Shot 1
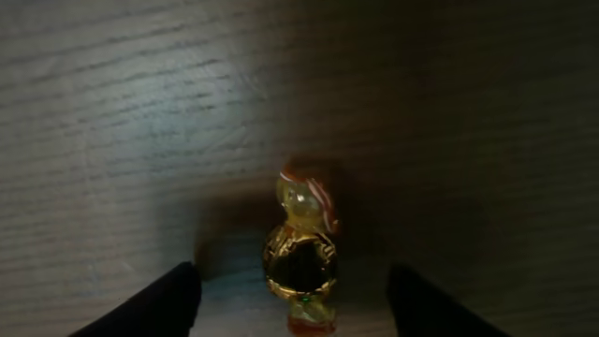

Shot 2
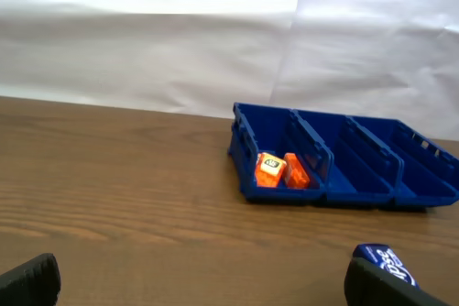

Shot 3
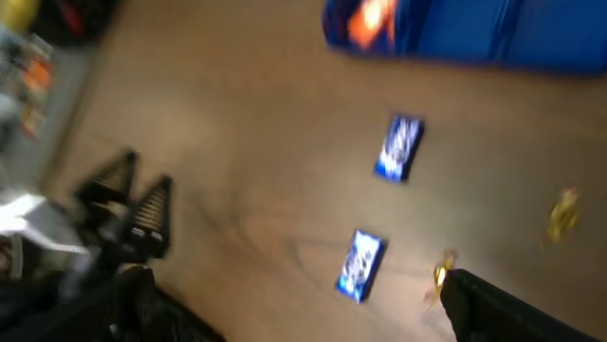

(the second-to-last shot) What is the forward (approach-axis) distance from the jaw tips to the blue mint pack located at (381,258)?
Close to 17.1 cm.
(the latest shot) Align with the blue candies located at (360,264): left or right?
Confirmed: right.
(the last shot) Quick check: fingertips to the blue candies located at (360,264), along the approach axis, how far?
Approx. 20.0 cm.
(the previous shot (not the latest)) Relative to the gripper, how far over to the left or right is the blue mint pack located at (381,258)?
Around 18.1 cm right.
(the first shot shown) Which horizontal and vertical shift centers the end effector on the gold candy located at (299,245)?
Move 0.0 cm right and 1.9 cm up.
